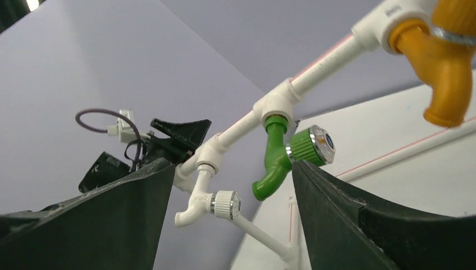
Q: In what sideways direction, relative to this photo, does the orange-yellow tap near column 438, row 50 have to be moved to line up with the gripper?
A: left
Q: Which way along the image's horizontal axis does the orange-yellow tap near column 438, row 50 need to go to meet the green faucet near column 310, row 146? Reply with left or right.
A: left
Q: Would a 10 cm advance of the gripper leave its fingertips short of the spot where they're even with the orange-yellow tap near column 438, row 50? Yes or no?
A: no
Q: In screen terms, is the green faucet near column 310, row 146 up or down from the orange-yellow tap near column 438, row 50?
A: down
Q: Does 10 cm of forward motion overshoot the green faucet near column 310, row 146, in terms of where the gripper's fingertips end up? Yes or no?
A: yes
